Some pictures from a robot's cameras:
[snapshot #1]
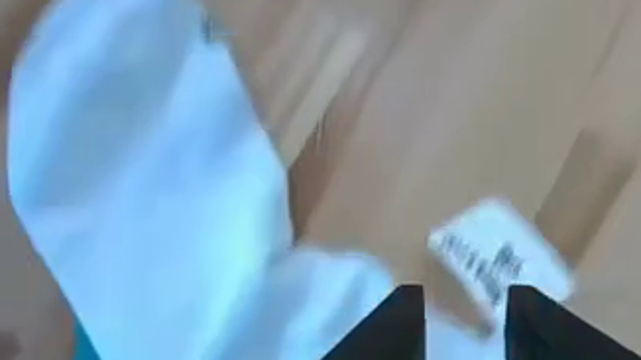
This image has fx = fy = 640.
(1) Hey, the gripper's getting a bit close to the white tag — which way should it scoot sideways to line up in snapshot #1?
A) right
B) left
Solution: A
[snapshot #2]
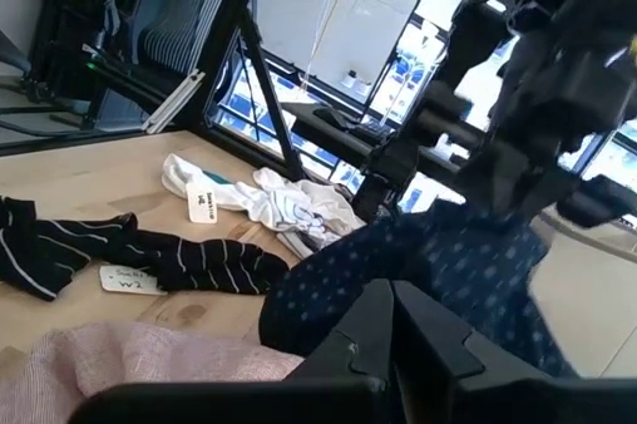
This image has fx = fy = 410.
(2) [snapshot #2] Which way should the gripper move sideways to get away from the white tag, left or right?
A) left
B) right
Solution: B
